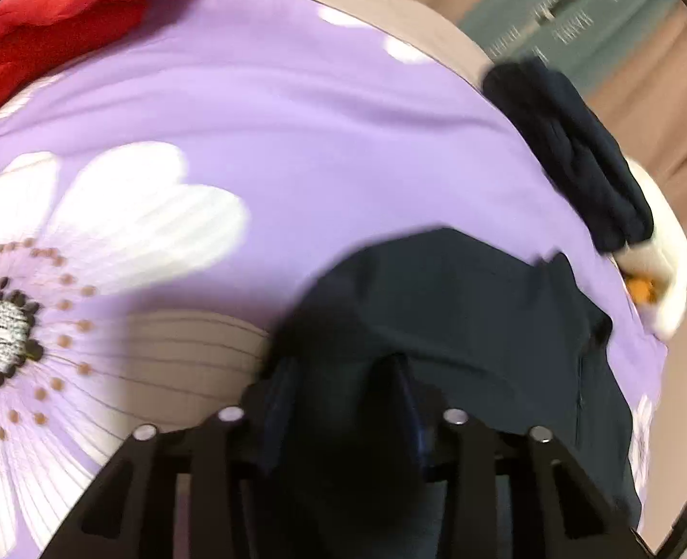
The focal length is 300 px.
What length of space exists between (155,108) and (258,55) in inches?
4.71

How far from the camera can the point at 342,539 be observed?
2.90 inches

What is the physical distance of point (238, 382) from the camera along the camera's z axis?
0.109m

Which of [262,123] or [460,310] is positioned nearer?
[460,310]

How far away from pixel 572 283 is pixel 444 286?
0.200 meters

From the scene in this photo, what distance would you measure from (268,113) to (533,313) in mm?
250

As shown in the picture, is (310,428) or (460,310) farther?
(460,310)

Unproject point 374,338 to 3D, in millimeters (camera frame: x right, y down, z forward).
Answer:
(13, 25, 121)

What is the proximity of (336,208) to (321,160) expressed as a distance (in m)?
0.040

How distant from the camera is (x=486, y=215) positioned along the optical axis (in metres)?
0.256

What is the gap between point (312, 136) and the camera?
194mm

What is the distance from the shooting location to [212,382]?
10.4cm

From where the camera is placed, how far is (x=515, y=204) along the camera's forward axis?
0.268m

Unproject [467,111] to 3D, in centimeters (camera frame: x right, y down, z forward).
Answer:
(12.5, -16.9, 24.5)

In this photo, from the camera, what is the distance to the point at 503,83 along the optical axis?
290 millimetres

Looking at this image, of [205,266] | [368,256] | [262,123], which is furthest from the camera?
[262,123]

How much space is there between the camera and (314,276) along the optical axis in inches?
5.82
